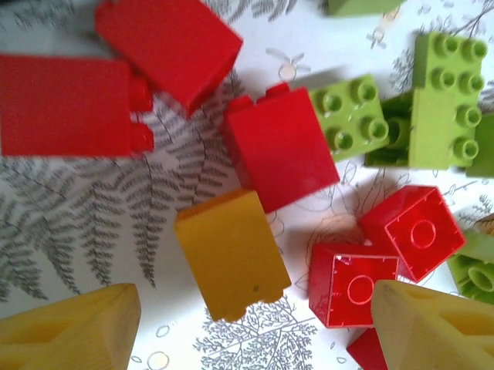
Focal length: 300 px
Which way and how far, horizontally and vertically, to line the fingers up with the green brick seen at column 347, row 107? Right 0.039 meters, then up 0.046 meters
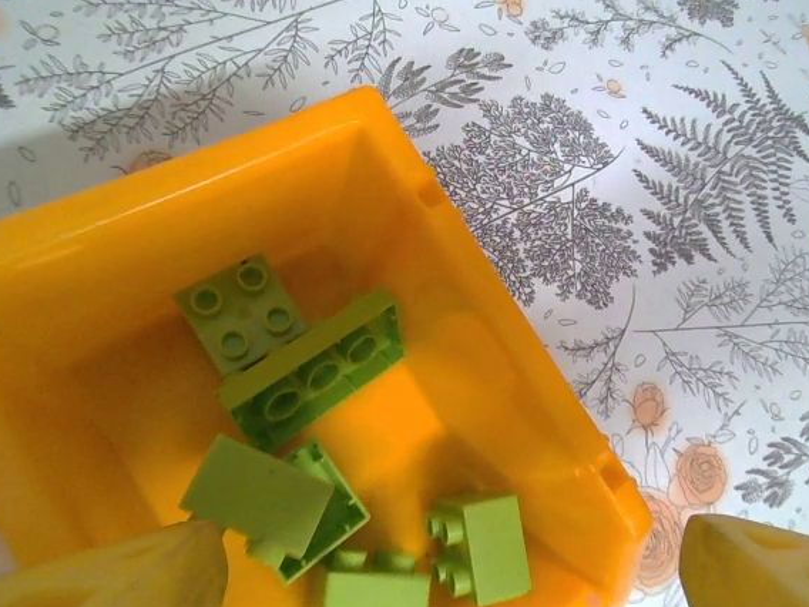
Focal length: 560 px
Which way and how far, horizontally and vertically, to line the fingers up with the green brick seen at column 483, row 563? Right 0.011 meters, then down 0.066 meters
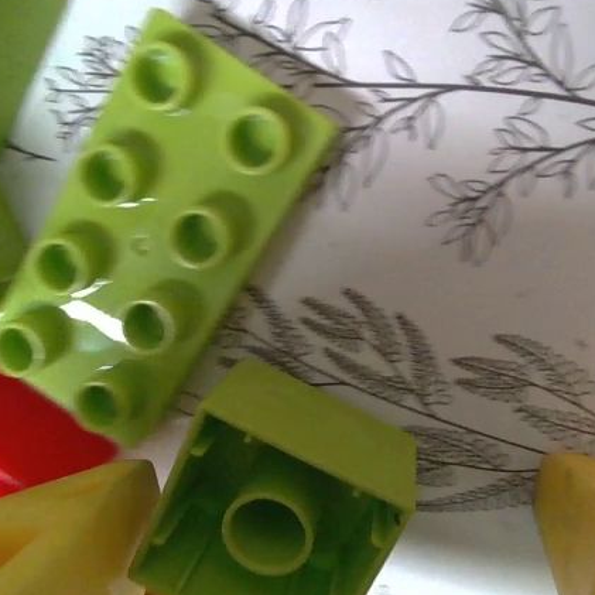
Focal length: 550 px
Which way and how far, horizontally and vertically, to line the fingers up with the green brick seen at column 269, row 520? Left 0.013 meters, then down 0.000 meters
